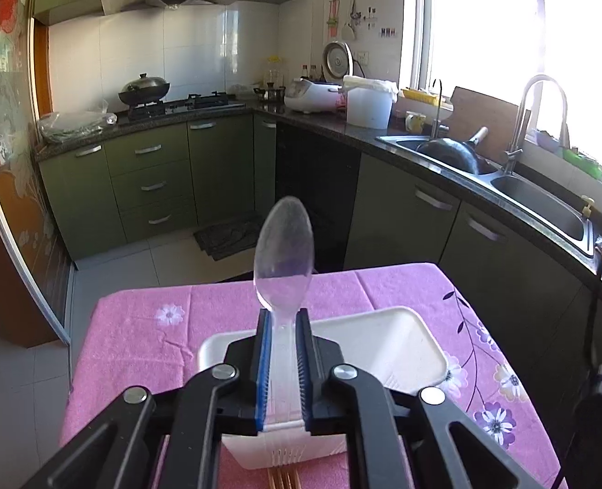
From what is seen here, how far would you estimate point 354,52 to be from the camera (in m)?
1.400

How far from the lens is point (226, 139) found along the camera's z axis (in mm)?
1525

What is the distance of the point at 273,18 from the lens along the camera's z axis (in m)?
1.691

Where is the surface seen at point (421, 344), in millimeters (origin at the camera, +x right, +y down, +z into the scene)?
(81, 66, 169)

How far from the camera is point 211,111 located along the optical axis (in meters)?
1.387

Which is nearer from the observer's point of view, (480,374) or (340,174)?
(480,374)

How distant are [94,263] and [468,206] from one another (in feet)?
6.287

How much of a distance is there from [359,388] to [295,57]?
2.151 metres

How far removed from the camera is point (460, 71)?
41.63 inches

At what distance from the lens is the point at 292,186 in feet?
4.626

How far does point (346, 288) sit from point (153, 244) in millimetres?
1603

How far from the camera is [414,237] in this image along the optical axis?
843mm

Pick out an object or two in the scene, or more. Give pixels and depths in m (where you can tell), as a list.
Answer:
- white caddy [404, 342]: 0.177 m
- clear spoon [283, 258]

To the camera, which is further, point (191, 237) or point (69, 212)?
point (191, 237)

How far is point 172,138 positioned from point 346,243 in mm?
1059

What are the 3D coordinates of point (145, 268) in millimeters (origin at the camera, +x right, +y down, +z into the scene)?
(-905, 141, 1473)

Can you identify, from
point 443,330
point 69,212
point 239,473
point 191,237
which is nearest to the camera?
point 239,473

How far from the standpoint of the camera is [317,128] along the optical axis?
1085 mm
